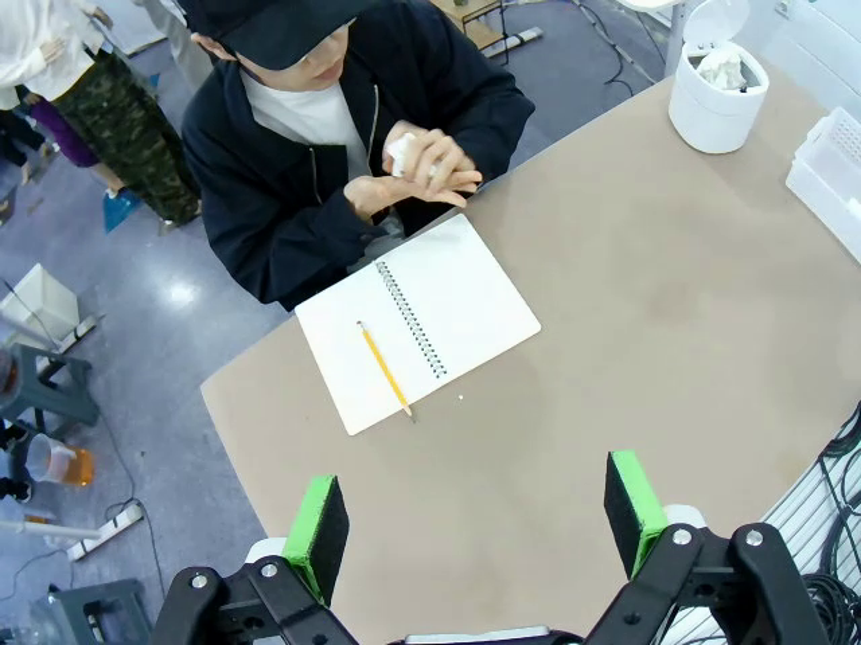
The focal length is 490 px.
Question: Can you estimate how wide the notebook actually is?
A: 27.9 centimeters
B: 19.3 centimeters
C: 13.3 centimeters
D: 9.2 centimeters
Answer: A

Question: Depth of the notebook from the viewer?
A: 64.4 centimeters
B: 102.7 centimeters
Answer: A

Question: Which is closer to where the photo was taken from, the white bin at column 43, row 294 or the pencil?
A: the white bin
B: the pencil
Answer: B

